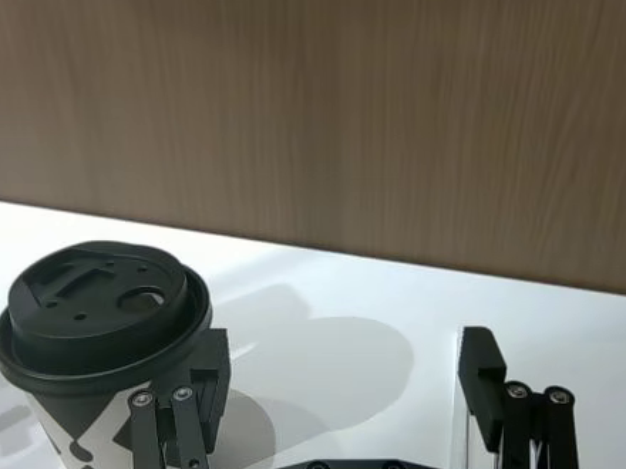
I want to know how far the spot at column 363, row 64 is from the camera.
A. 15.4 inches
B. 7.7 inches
A.
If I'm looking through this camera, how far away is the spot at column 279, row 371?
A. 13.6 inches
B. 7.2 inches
A.
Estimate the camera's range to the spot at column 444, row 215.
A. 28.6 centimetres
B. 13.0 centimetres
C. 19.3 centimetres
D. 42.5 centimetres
D.
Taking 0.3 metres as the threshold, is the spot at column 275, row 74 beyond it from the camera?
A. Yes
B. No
A.
